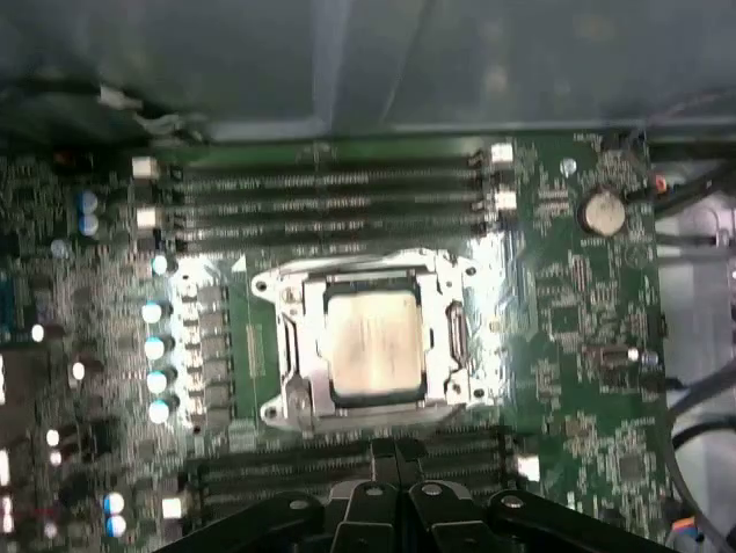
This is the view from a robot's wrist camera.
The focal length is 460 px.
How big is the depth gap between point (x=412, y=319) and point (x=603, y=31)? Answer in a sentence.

Compared with point (x=603, y=31), point (x=412, y=319) is farther from the lens by 0.067 m.

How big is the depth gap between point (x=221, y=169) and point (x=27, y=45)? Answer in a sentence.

Compared with point (x=27, y=45), point (x=221, y=169) is farther from the lens by 0.075 m.

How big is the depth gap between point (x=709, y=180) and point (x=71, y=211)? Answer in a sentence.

Compared with point (x=71, y=211), point (x=709, y=180) is farther from the lens by 0.044 m.

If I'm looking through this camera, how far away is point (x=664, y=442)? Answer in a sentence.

In this image, the depth of point (x=664, y=442) is roughly 0.218 m.

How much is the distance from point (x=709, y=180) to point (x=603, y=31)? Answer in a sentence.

The segment joining point (x=709, y=180) and point (x=603, y=31) has a length of 0.151 m.

